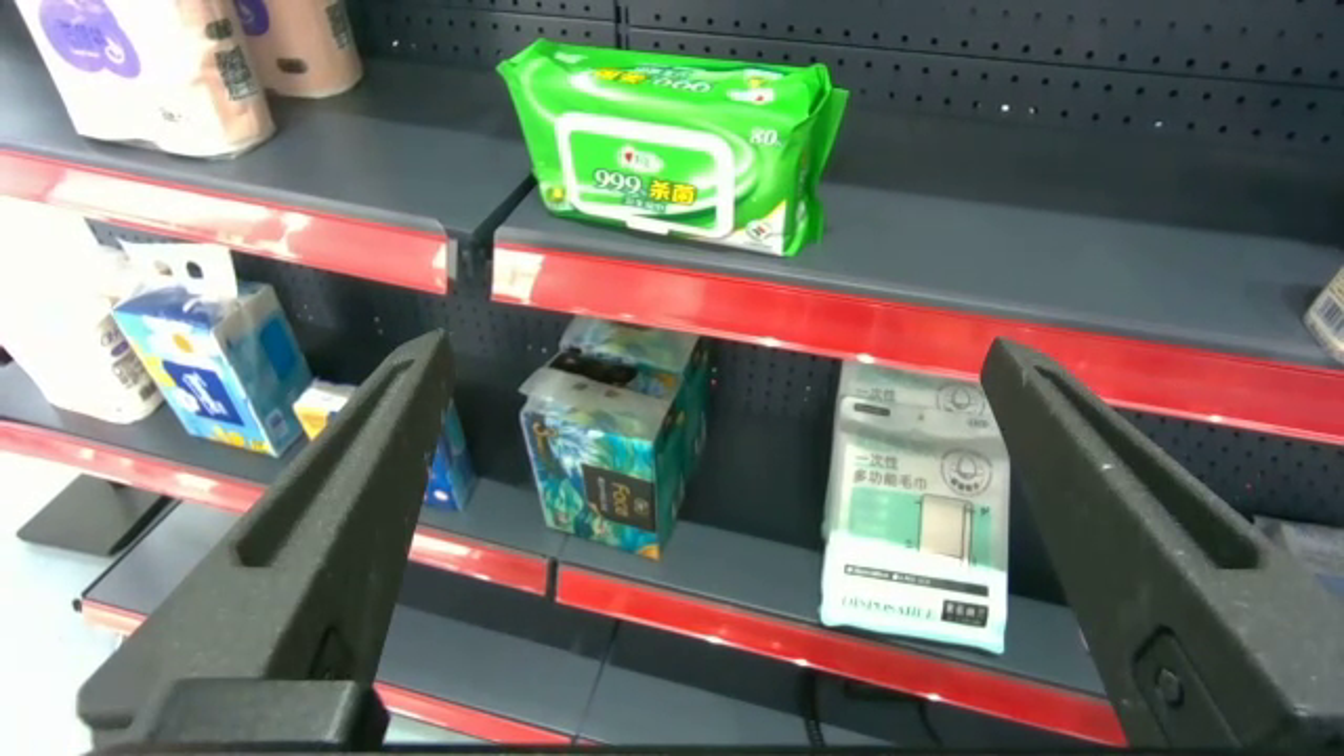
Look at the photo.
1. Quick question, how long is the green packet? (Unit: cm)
18.4 centimeters
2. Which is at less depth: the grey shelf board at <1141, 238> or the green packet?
The green packet
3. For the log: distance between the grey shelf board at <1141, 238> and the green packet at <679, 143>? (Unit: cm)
32.1 centimeters
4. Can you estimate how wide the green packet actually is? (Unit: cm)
10.4 centimeters
